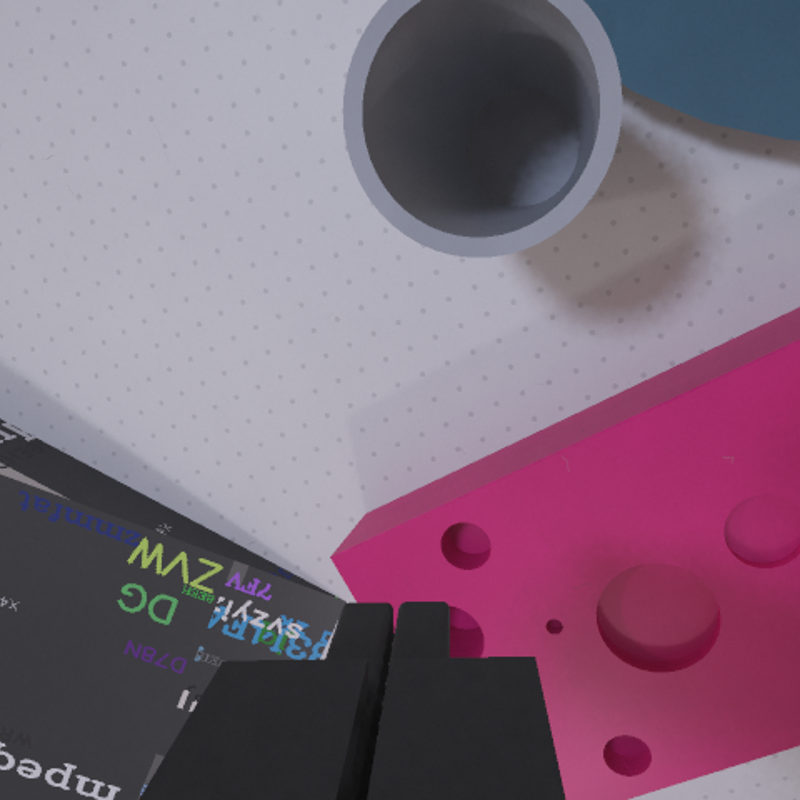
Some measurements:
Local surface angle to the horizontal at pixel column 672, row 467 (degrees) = 0
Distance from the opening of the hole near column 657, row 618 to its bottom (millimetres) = 6
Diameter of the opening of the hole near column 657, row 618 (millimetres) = 36
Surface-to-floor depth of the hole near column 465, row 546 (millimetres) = 12
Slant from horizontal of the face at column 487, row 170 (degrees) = 0
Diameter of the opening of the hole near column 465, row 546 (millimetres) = 16
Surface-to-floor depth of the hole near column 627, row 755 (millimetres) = 9
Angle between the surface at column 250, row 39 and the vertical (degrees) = 90
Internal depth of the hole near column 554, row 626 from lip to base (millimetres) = 4
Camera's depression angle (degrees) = 69
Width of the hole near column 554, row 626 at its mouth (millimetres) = 5
